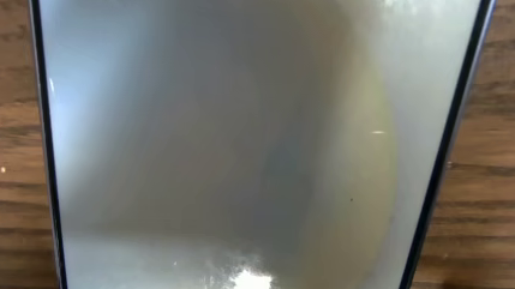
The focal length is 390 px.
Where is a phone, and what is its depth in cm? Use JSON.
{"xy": [255, 88], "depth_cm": 7.3}
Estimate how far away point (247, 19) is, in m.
0.07
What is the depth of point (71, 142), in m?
0.08
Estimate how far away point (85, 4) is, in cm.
6.9
